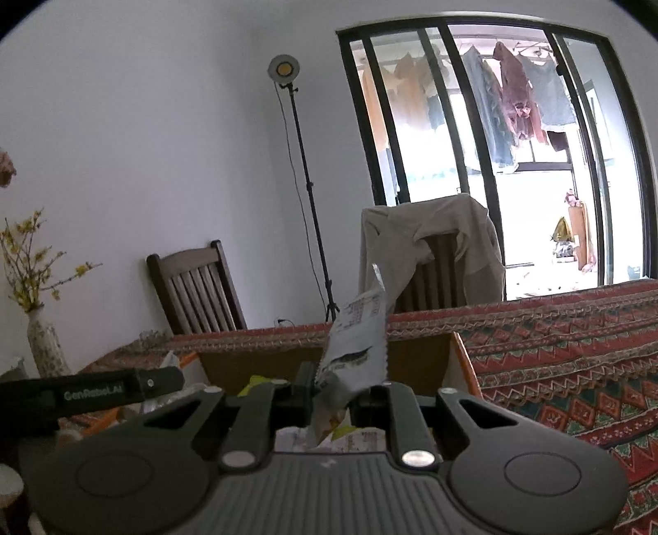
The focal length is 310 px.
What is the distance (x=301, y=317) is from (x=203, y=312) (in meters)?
1.035

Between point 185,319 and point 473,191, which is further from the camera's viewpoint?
point 473,191

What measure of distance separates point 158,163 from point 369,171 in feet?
4.243

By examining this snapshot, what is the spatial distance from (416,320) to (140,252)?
2.675 feet

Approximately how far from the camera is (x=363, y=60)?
5.447 feet

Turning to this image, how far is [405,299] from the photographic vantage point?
1132 millimetres

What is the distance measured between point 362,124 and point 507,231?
2.197 m

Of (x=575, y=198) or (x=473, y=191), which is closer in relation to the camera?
(x=473, y=191)

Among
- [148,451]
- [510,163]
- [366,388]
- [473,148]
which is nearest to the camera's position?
[148,451]

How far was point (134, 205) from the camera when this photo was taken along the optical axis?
2.603 feet

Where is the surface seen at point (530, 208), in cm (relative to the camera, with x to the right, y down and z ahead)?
(230.3, -101.8, 286.3)

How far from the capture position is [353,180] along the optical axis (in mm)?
1809

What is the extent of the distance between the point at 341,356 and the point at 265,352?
26.5cm

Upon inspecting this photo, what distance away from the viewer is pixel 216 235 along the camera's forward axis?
4.035 ft

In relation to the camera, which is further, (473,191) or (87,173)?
(473,191)

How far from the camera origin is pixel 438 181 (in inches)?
71.20

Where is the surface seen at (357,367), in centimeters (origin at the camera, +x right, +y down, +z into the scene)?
(1.0, 2.4, 10.4)

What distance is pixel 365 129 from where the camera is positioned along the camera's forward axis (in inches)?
68.74

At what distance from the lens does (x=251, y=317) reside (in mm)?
1433

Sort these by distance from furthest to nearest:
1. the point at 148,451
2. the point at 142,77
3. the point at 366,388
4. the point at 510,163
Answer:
the point at 510,163 → the point at 142,77 → the point at 366,388 → the point at 148,451

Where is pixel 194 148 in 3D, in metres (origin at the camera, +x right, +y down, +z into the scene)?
(-0.569, -0.627, 1.092)

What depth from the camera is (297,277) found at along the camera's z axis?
1984 mm

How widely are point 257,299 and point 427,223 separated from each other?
2.956ft
